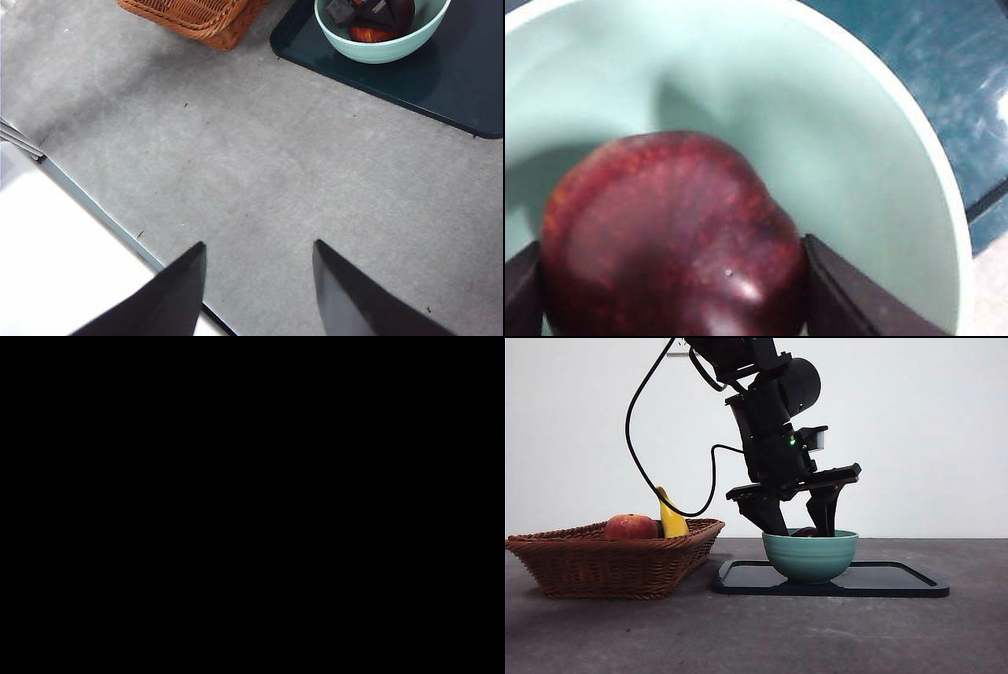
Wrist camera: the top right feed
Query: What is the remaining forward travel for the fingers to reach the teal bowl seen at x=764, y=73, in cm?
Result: 2.5 centimetres
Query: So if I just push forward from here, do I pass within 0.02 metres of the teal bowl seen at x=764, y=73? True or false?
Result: false
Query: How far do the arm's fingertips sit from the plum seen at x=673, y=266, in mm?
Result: 27 millimetres
